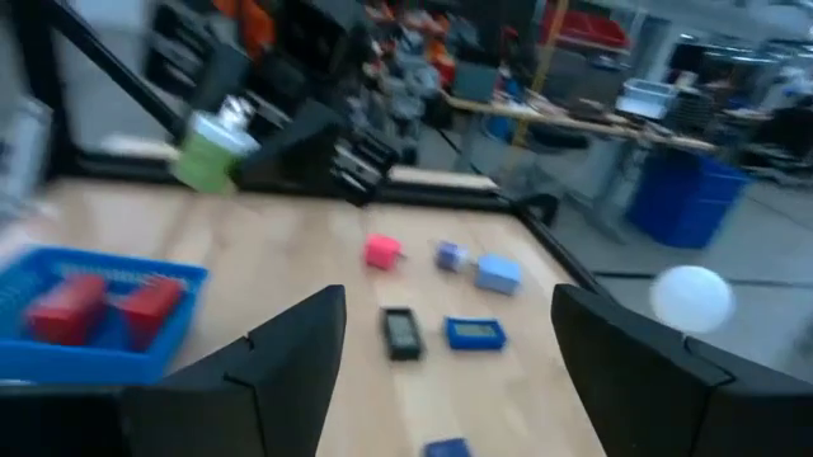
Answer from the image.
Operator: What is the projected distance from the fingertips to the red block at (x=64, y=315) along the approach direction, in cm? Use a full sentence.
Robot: The forward offset of the red block at (x=64, y=315) from the gripper's fingertips along the tool axis is 17.0 centimeters.
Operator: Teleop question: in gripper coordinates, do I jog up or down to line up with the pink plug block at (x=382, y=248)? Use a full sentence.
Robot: For pointing at the pink plug block at (x=382, y=248), the required vertical shift in the gripper's frame is down.
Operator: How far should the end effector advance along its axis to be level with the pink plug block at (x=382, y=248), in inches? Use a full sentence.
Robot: In the gripper's forward direction, the gap from the tips to the pink plug block at (x=382, y=248) measures 15.1 inches.
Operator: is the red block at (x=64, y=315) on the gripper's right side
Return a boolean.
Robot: false
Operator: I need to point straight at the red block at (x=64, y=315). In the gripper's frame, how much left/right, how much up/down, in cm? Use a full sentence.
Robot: To line the gripper up with the red block at (x=64, y=315) in its own frame, it should move 27.4 centimeters left and 11.5 centimeters down.
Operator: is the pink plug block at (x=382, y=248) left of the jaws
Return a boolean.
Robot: true
